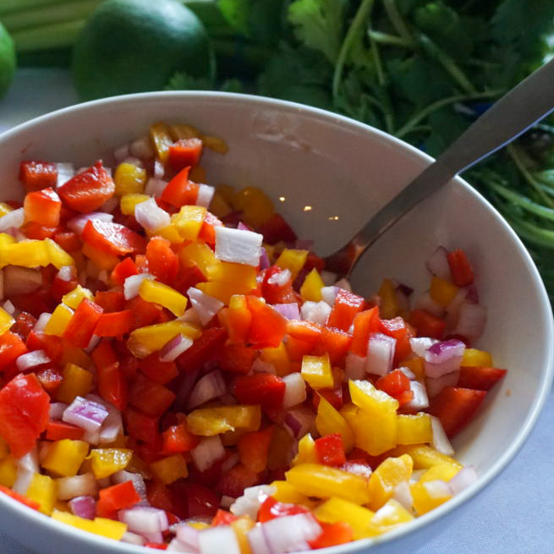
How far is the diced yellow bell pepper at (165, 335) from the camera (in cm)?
40.3
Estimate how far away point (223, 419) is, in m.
0.40
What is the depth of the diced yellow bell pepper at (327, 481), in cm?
37.8
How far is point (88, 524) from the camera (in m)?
0.37
